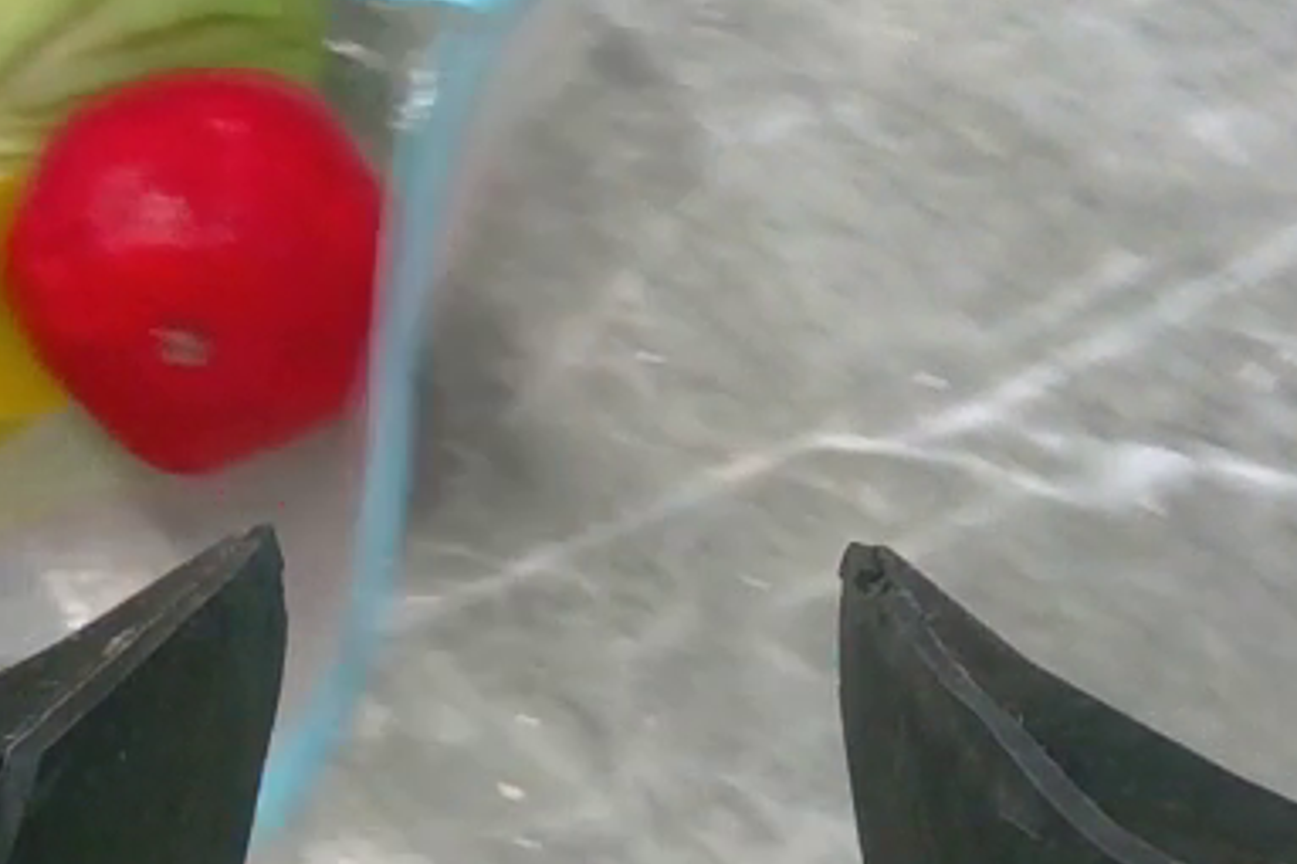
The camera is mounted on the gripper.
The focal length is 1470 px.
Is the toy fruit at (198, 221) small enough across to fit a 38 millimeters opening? No.
